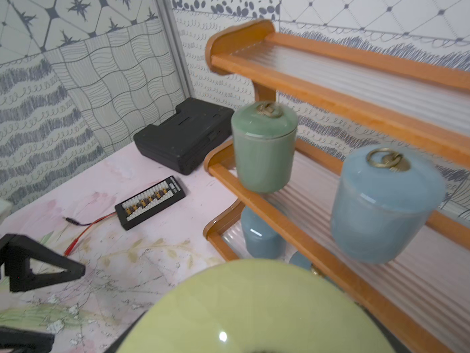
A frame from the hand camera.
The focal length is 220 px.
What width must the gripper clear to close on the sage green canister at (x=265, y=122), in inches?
Best guess: 2.9 in.

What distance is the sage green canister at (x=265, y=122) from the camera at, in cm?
Depth: 24.9 cm.

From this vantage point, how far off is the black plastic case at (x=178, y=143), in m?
It's 0.558 m away.

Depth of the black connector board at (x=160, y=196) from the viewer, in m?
Looks like 0.512 m.

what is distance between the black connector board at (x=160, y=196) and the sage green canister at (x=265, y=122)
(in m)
About 0.354 m.

